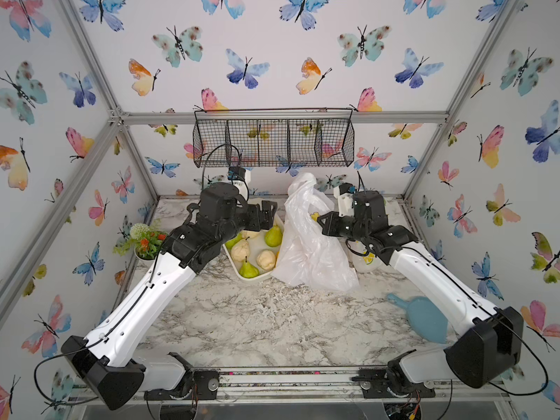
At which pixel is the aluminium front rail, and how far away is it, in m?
(264, 384), 0.766 m
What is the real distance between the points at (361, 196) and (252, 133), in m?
0.532
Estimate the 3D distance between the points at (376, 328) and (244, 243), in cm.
53.2
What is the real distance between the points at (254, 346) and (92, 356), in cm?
52.5
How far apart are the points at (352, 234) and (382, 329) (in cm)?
40.5
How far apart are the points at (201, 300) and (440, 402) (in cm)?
76.3
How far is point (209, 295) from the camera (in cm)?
93.1
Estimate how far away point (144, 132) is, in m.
1.019
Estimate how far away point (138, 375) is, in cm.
43.8
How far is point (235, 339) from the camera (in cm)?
83.9
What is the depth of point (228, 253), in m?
0.968
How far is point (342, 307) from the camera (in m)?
0.905
